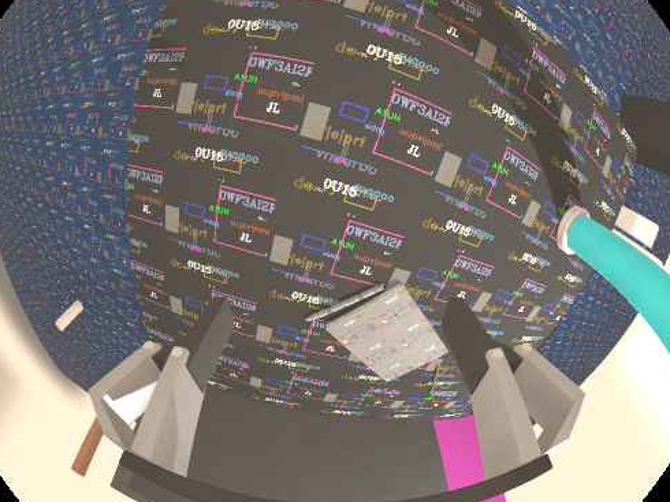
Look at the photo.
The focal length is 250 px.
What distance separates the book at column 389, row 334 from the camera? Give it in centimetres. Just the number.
40.0

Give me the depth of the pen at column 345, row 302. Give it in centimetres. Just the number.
37.0

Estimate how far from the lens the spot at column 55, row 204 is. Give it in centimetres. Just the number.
91.9

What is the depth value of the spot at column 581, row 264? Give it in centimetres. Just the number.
35.6

